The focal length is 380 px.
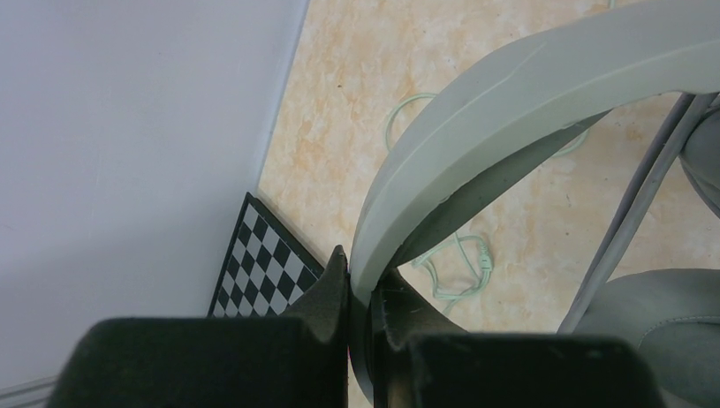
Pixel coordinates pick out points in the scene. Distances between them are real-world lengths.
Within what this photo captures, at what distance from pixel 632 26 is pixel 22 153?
2.044 feet

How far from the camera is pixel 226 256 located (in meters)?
0.714

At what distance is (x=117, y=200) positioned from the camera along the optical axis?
570mm

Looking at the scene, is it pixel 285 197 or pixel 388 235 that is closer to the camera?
pixel 388 235

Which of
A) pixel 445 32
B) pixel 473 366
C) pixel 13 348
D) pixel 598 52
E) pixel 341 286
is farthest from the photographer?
pixel 13 348

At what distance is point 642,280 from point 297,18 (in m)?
0.609

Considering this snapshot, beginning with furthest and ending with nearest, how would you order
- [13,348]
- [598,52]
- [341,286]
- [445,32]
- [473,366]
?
[13,348], [445,32], [341,286], [598,52], [473,366]

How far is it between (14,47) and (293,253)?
0.412 m

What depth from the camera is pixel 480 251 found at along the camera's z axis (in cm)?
40.0

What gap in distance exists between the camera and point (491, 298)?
1.279 feet

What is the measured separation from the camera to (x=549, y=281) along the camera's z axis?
1.158 feet

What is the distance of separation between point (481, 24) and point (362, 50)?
173 millimetres

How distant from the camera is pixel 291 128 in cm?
62.6

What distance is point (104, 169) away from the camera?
54.3cm

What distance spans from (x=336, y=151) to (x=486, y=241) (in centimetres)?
25.5

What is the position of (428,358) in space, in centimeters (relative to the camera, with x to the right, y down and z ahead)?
(0.7, 1.5, 3.6)

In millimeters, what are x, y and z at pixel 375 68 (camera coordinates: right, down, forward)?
(21, -180, 506)

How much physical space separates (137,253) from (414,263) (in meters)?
0.461

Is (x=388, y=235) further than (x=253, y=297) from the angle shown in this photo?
No

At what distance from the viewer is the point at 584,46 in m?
0.079

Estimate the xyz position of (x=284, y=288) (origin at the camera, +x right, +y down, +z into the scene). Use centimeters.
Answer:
(-11.6, 13.0, 59.2)

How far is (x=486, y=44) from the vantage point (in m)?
0.401

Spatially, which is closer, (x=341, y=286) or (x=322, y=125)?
(x=341, y=286)
